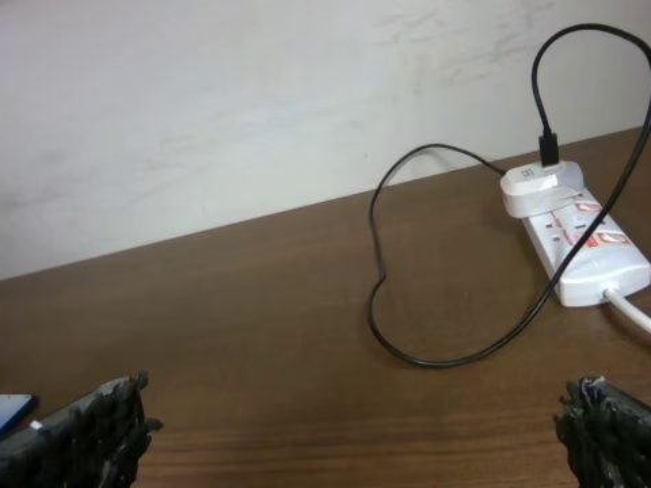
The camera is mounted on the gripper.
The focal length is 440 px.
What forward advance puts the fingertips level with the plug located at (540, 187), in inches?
11.8 in
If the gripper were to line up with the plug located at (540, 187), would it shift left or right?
Right
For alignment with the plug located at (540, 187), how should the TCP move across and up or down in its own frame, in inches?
6.3 in to the right and 1.8 in down
